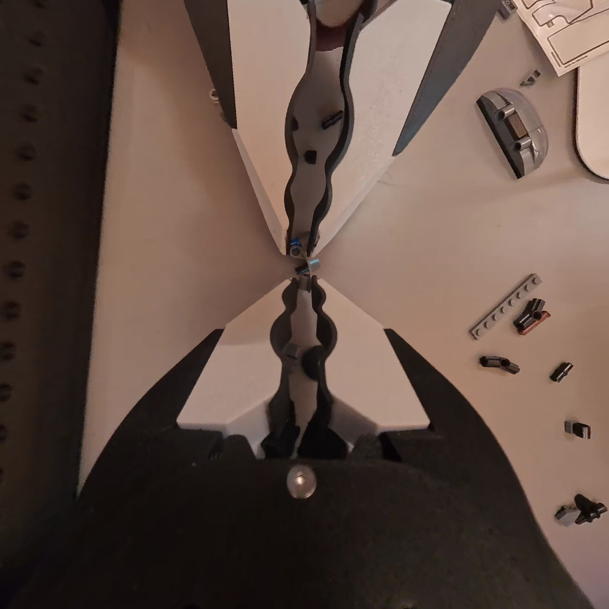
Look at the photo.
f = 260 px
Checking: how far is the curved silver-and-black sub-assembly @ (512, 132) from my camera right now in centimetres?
Somewhere near 17.6 centimeters.

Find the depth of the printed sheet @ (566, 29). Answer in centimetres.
Around 18.4 centimeters.

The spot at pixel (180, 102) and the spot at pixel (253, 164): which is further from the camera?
The spot at pixel (180, 102), by depth.

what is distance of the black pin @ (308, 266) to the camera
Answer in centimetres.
17.0 centimeters or so.

